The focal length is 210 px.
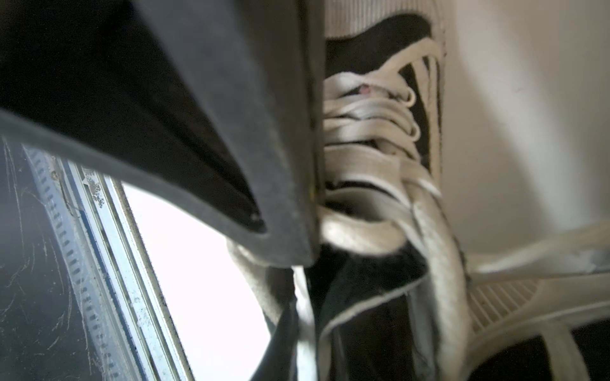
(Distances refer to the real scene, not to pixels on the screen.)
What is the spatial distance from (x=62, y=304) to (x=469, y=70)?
0.465 m

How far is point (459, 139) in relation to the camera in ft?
0.397

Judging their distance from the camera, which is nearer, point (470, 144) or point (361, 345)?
point (361, 345)

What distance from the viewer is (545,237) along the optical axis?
0.373 feet

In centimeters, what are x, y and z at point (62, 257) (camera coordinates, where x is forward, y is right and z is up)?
(25.9, -29.8, -8.0)

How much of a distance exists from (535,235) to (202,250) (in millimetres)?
231

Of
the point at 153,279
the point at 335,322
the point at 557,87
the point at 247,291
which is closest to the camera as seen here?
the point at 335,322

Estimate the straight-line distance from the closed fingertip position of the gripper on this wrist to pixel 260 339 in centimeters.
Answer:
11.6

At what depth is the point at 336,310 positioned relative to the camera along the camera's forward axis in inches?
2.51

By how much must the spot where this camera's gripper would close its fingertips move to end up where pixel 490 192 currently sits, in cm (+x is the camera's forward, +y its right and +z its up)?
(2.4, 10.1, 4.8)

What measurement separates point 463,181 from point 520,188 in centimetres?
2.6

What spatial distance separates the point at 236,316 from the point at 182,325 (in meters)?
0.066

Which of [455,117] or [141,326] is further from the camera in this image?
[141,326]

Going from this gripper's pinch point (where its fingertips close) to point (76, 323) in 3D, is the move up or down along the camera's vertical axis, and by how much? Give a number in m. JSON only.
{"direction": "down", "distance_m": 0.103}

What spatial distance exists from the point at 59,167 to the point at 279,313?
32.9cm

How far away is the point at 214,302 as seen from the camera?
0.191 meters

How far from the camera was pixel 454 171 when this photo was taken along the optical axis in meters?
0.124

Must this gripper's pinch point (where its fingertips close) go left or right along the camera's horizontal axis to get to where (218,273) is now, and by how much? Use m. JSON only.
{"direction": "left", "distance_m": 0.079}

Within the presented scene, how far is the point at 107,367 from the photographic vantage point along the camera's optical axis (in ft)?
0.812

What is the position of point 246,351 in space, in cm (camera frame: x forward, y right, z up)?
(18.5, -5.4, -13.3)

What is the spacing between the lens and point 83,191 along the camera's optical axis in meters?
0.236

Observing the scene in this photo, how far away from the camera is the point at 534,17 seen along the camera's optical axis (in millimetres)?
106

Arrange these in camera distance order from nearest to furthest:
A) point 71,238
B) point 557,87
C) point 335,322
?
point 335,322 → point 557,87 → point 71,238

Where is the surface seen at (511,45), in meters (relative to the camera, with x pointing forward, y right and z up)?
(0.110, 0.105, 0.068)

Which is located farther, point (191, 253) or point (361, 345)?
point (191, 253)

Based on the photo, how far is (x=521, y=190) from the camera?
11.5 cm

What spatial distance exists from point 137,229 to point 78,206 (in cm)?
9.3
